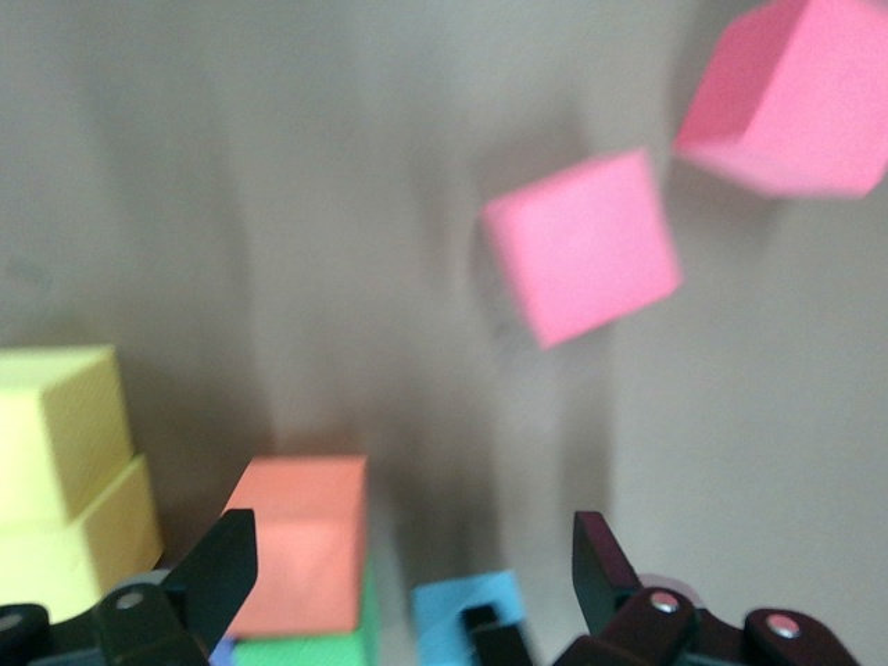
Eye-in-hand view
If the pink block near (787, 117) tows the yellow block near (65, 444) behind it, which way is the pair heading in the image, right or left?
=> right
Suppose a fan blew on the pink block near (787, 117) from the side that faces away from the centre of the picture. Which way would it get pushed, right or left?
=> left
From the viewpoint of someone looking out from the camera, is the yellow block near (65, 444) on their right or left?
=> left
